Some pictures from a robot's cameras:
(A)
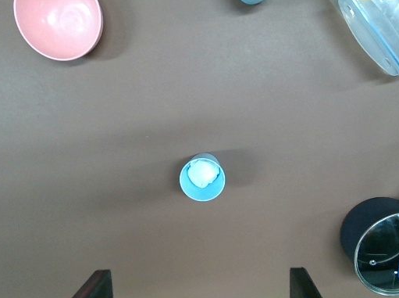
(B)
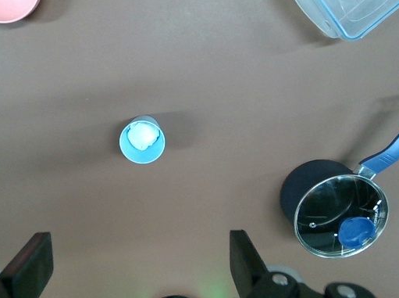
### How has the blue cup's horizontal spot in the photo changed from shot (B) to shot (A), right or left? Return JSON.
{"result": "right"}

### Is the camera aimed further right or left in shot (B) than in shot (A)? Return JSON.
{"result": "right"}

